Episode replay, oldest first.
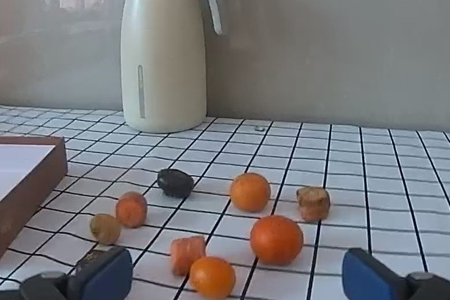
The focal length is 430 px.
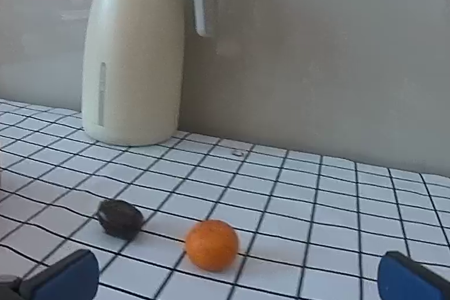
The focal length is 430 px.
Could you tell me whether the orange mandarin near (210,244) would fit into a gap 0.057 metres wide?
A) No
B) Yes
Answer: B)
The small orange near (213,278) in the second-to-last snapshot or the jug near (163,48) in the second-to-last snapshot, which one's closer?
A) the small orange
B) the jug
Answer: A)
